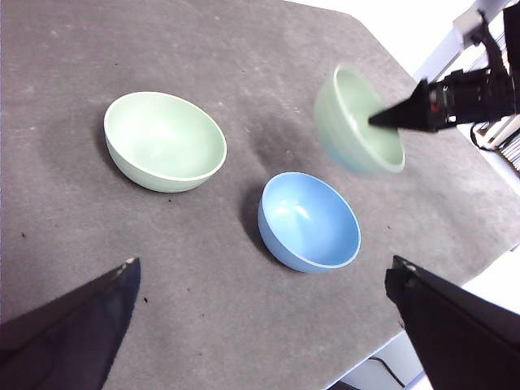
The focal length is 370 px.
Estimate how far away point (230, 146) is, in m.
0.545
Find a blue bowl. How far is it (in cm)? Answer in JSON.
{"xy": [307, 223], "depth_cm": 50.2}
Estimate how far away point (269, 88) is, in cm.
68.6
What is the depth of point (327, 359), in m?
0.404
